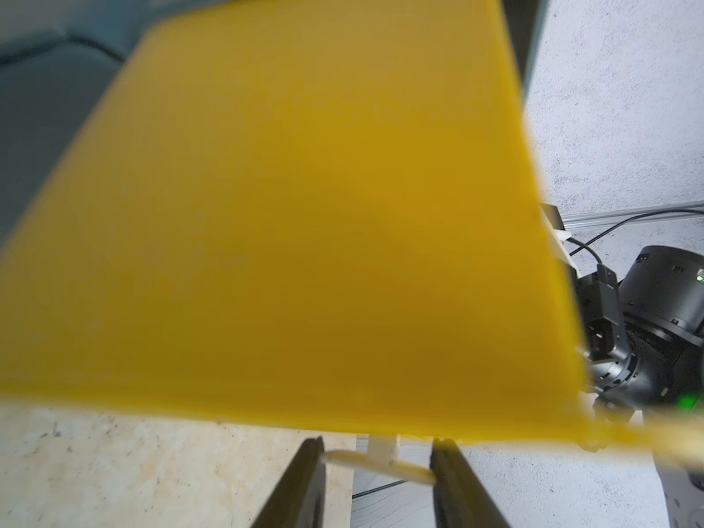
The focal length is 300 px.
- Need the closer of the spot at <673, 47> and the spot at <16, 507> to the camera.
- the spot at <16, 507>
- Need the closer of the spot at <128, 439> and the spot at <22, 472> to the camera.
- the spot at <22, 472>
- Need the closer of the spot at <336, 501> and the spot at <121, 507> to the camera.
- the spot at <121, 507>
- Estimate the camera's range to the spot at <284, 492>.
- around 6.7 centimetres
